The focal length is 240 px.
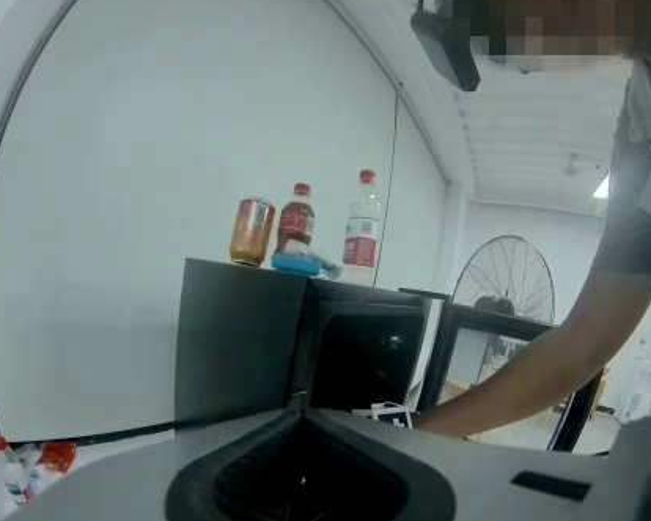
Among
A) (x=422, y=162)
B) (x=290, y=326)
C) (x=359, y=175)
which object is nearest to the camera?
(x=290, y=326)

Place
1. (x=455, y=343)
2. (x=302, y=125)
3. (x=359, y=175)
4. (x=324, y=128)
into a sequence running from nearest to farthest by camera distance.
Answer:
(x=455, y=343)
(x=302, y=125)
(x=324, y=128)
(x=359, y=175)

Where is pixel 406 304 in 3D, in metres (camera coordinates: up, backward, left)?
(-0.068, -0.366, -0.130)

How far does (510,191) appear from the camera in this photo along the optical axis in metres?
3.145

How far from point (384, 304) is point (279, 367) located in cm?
16.6

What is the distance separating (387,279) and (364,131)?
3.216 feet

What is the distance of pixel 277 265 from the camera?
10.51 inches

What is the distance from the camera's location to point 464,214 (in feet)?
10.087

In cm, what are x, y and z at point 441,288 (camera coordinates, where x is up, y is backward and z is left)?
(-32.2, -277.2, -142.1)

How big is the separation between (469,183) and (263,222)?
3.617 metres

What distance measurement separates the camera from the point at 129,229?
494 mm

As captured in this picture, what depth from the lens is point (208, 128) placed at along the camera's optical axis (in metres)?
0.630

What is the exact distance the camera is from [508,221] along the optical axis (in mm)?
3138

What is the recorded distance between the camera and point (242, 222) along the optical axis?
380 millimetres

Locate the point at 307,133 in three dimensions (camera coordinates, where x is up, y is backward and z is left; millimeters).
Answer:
(534, -947, 69)

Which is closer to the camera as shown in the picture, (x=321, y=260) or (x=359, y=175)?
(x=321, y=260)

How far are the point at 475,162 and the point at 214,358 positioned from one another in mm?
3623

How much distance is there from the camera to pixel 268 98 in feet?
2.564

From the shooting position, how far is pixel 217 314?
11.36 inches

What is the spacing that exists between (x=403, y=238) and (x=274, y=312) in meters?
1.782

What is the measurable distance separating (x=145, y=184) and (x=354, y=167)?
38.89 inches

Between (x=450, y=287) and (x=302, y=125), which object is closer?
(x=302, y=125)
